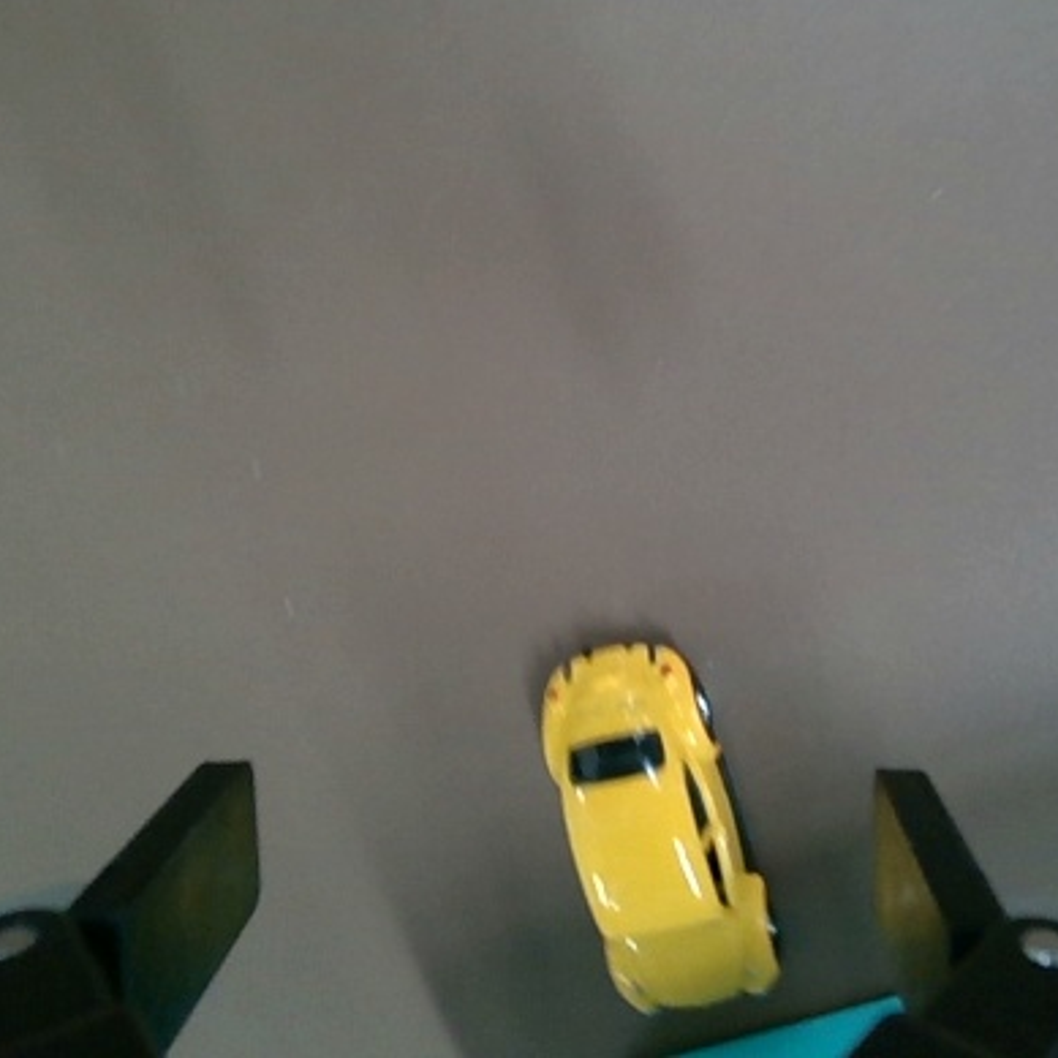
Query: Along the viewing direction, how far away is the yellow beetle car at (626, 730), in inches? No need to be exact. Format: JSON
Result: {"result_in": 11}
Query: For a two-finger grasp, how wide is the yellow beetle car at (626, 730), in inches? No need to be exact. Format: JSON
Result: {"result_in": 2}
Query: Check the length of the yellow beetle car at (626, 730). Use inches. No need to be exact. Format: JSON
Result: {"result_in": 4}
